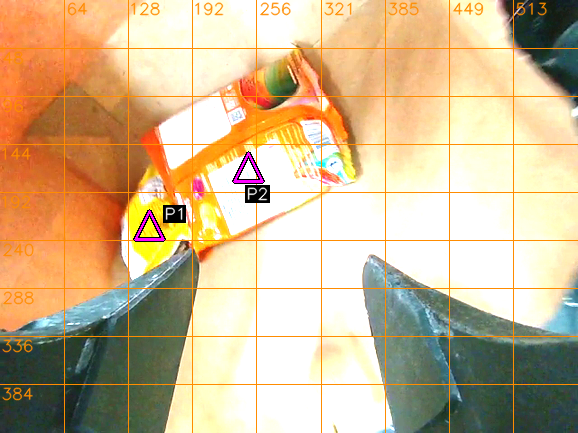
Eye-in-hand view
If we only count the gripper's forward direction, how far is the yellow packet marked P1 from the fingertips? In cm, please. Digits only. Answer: 9.2
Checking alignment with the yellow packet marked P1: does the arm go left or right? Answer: left
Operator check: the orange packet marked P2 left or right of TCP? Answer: left
